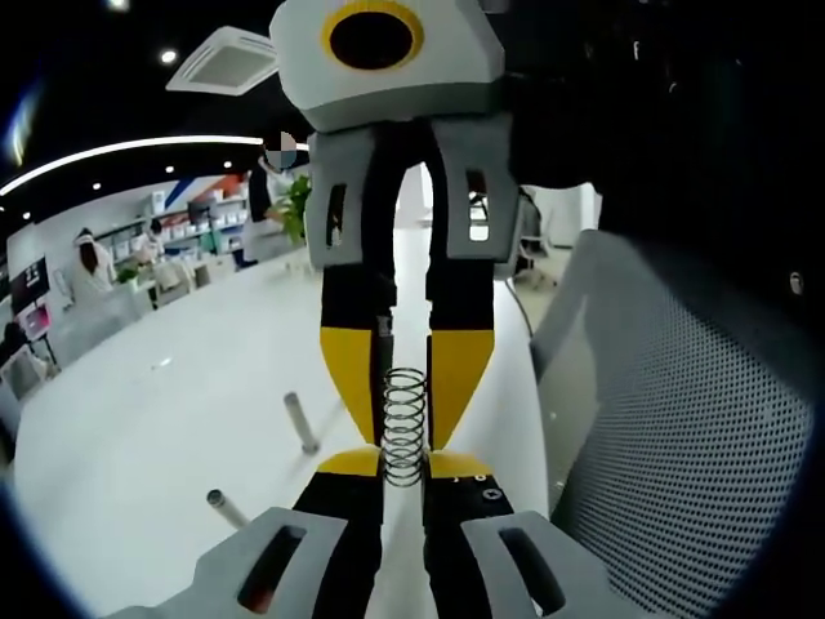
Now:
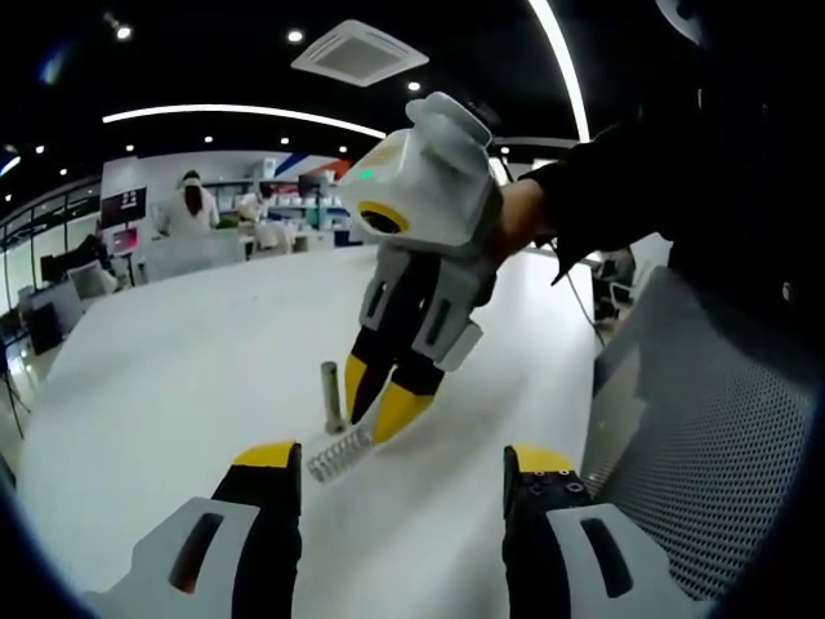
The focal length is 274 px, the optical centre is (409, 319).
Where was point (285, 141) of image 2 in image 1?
[170, 169]
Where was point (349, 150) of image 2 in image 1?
[234, 164]
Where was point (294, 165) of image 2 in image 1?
[182, 193]
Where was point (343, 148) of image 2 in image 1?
[228, 164]
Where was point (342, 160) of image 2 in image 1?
[229, 175]
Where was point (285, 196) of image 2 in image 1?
[178, 227]
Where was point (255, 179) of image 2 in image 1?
[147, 217]
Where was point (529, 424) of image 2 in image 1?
hidden
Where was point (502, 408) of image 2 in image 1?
hidden
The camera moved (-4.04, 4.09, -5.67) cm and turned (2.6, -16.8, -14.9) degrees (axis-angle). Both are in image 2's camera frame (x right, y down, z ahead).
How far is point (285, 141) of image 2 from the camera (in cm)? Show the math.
Match in image 1: (170, 169)
Lens distortion: too large to triangulate
Depth by eye: about 380.2 cm
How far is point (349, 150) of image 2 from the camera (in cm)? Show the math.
Match in image 1: (234, 164)
Lens distortion: too large to triangulate
Depth by eye: about 451.9 cm
